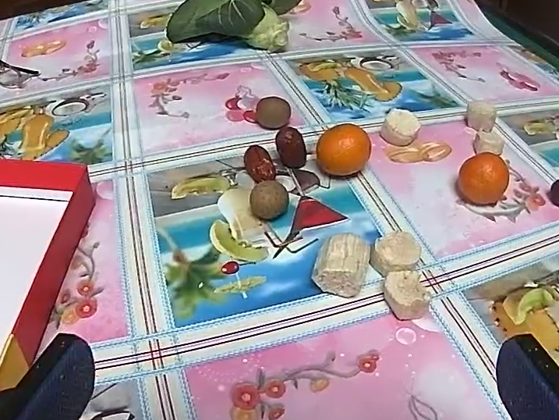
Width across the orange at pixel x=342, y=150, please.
3.3 cm
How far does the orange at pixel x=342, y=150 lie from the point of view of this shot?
28.0 cm
